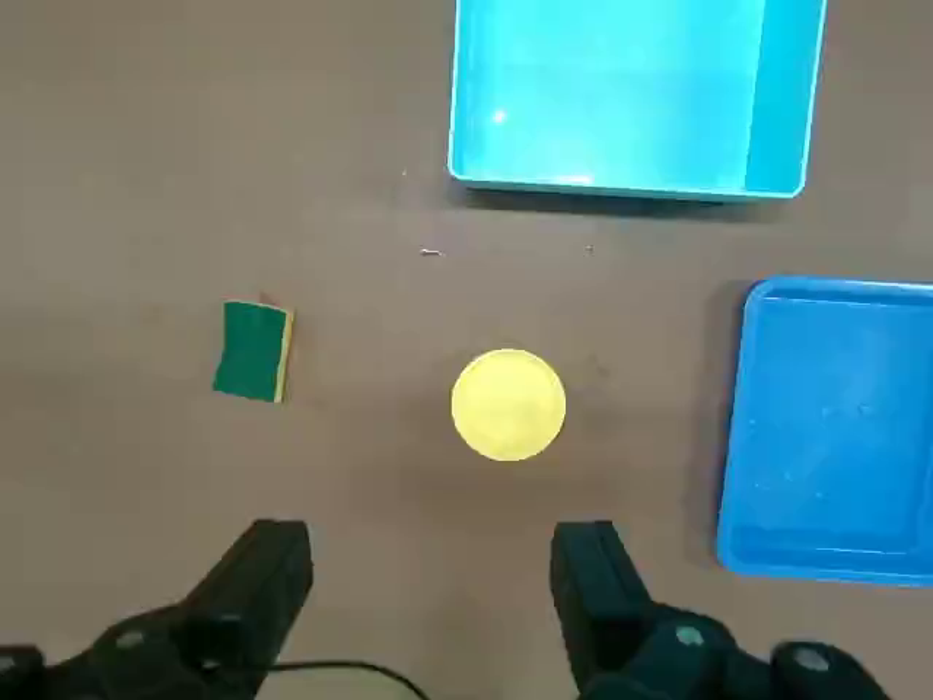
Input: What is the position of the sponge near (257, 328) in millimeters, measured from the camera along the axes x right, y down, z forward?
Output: [-235, -30, 619]
